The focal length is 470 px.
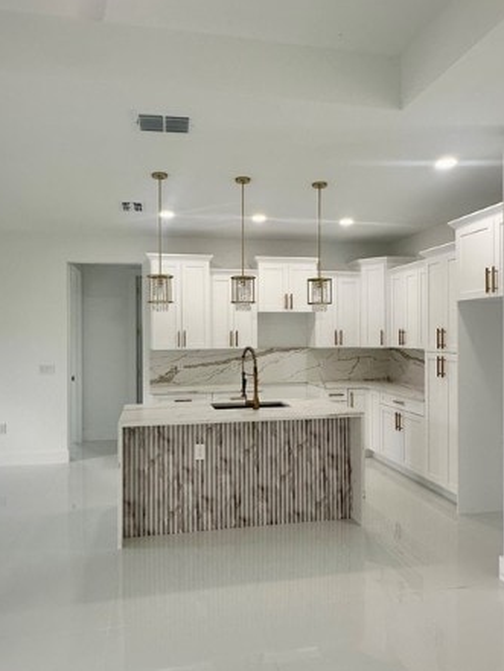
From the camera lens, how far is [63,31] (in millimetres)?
2173

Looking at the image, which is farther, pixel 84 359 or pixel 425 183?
pixel 84 359

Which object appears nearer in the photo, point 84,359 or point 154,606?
point 154,606

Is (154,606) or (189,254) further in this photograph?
(189,254)

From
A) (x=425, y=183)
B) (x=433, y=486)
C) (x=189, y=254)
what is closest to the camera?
(x=425, y=183)

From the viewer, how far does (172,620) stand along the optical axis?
258 cm

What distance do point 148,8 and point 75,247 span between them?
421 centimetres

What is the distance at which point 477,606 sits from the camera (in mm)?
2753

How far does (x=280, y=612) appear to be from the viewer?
2644 mm

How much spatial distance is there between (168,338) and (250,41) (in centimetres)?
382

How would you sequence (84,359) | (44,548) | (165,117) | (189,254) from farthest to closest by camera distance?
(84,359)
(189,254)
(44,548)
(165,117)

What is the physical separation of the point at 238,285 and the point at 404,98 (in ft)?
6.16

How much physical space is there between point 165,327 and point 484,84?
418 centimetres

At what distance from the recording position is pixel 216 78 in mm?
2316

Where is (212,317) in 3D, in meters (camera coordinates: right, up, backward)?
(-0.50, 0.23, -5.88)

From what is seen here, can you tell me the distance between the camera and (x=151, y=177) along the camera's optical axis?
3800 millimetres

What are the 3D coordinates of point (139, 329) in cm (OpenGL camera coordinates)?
(-178, 10, -734)

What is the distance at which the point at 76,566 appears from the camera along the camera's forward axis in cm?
316

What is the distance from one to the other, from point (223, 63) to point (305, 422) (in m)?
2.80

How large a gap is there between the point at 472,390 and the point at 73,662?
3697 mm

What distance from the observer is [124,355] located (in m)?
7.32

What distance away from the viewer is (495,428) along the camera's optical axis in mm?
4385

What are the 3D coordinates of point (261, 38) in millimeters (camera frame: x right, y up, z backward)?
(44, 1492, -2355)
